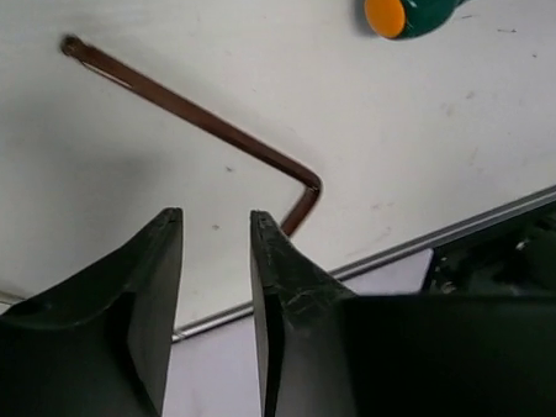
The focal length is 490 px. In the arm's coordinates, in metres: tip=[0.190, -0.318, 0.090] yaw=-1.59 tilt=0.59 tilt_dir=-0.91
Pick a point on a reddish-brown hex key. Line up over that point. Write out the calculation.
Reddish-brown hex key: at (206, 119)
Spot straight below the gripper: (139, 125)
Offset right in the picture ~ 0.029 m
Offset up in the picture ~ -0.001 m
Picture right, in the arm's axes = (cos(yaw), sin(yaw)) = (cos(-1.59), sin(-1.59)) = (-0.019, -1.000)
Picture up, in the arm's axes = (-sin(yaw), cos(yaw)) = (1.000, -0.019)
Move = offset right * picture right + offset up * picture up = 0.029 * (-0.019, -1.000) + (-0.001) * (1.000, -0.019) = (-0.002, -0.029) m
Target = tip + move = (0.190, -0.318) + (-0.002, -0.029) = (0.188, -0.347) m
Length of the move = sqrt((-0.002)**2 + (-0.029)**2) = 0.029 m
Lined up to begin with (within 0.02 m)? 0.029 >= 0.02, so no
